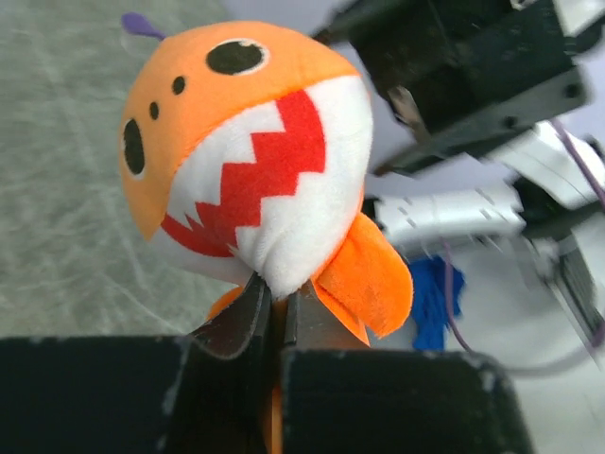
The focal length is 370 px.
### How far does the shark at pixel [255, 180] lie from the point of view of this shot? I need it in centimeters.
11.5

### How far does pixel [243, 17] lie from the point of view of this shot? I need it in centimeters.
72.9

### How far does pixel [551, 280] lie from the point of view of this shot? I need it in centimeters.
66.1

